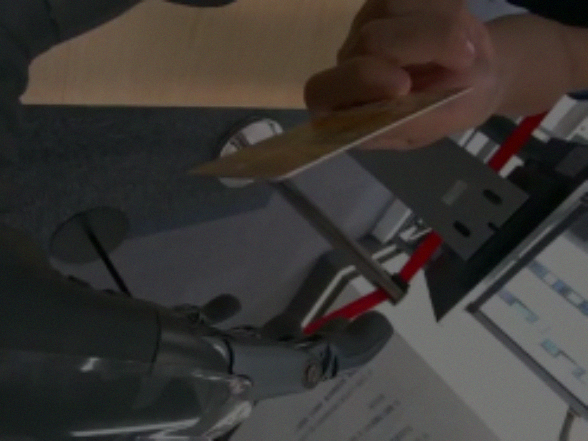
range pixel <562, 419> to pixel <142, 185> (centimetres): 276
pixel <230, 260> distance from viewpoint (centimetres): 227
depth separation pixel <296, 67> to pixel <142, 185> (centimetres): 98
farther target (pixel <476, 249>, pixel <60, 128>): pixel <60, 128>
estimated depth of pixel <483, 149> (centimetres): 322
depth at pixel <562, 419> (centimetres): 245
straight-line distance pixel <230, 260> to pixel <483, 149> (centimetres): 225
